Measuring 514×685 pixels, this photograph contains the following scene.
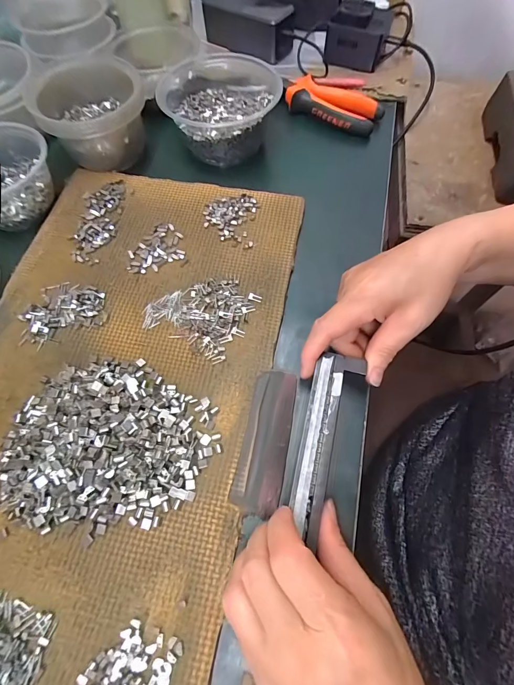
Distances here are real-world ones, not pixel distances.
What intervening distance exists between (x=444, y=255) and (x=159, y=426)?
0.797 ft

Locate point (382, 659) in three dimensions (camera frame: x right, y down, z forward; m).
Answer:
(0.058, 0.147, 0.155)

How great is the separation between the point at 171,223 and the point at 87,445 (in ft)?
0.755

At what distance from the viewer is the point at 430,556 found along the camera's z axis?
23.1 centimetres

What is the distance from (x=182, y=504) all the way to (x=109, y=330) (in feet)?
0.527

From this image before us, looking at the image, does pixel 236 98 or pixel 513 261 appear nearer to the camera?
pixel 513 261

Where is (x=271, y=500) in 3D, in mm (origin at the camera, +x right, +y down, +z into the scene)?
(10, 113, 238)

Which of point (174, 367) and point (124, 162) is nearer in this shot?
point (174, 367)

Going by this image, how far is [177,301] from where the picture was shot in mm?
309

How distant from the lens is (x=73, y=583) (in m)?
0.217

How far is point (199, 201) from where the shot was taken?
1.182 ft

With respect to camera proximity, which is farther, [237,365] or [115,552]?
[237,365]

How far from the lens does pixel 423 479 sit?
267 millimetres

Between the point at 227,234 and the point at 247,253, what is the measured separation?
30mm

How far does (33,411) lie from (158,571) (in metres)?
0.150

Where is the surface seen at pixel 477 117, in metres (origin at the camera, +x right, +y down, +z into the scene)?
(0.308, -0.315, 0.467)

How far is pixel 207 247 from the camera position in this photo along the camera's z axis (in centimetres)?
33.7

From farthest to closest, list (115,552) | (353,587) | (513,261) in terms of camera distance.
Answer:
(513,261)
(115,552)
(353,587)

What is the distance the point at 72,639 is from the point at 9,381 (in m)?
0.195

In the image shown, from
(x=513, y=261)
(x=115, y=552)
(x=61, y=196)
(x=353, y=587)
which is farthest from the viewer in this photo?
(x=61, y=196)

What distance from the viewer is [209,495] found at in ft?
0.778

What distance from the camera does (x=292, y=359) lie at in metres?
0.291

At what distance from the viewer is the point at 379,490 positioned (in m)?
0.325
